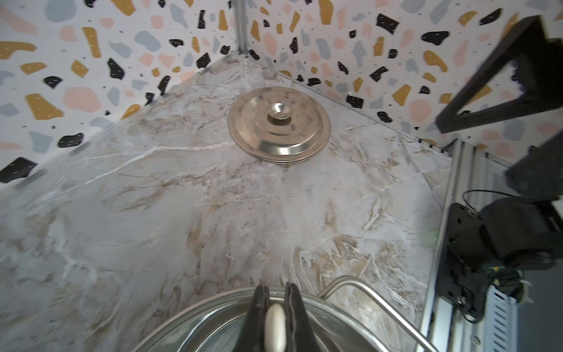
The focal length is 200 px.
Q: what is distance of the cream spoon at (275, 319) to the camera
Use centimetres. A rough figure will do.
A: ~8 cm
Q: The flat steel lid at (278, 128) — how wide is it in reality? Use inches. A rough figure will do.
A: ~10 in
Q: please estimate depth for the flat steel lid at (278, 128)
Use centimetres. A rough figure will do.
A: ~48 cm
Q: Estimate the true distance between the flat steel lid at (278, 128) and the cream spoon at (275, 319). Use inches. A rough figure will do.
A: ~17 in
